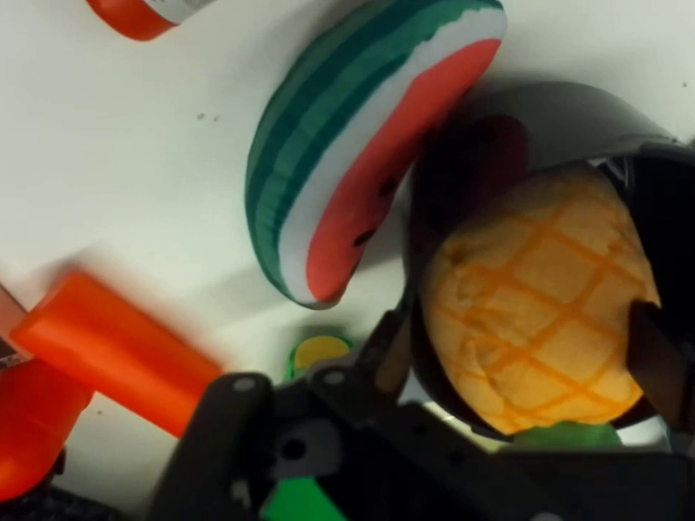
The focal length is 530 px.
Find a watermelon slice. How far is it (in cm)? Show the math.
Position in the image: (381, 77)
Opposite edges: (284, 80), (411, 161)
Span in the image = √((411 − 284)² + (161 − 80)²) = 151 px
Actual span ≈ 4.8 cm
Depth = focal length × actual span ÷ span in the image = 530 × 4.8 ÷ 151 = 16.8 cm
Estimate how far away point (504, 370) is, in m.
0.163
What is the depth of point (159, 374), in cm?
23.9
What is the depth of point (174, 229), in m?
0.229
